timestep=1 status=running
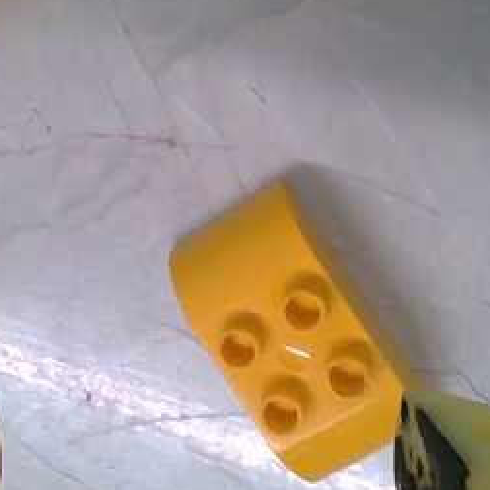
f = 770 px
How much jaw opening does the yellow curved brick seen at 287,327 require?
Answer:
Somewhere near 33 mm.
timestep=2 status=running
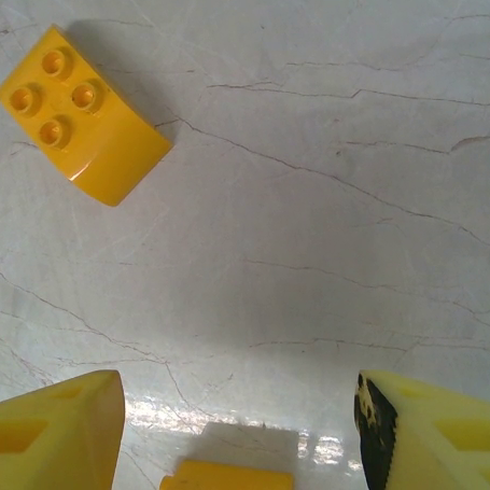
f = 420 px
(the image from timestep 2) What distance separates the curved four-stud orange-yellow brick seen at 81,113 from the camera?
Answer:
Close to 136 mm.
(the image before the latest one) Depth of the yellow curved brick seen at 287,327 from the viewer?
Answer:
Depth: 155 mm.
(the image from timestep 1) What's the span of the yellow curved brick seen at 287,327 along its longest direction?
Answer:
Estimated 60 mm.
